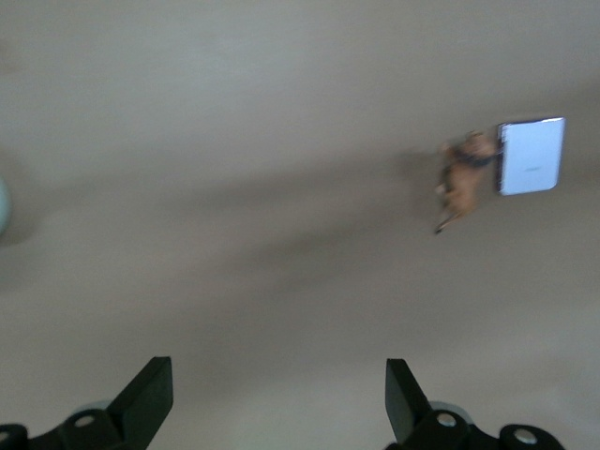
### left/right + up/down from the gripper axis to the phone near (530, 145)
To line the gripper up with the phone near (530, 145) in its own frame, it should move 27.9 centimetres to the right and 13.7 centimetres up.

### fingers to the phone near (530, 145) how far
The phone near (530, 145) lies roughly 41.6 centimetres from the fingertips.

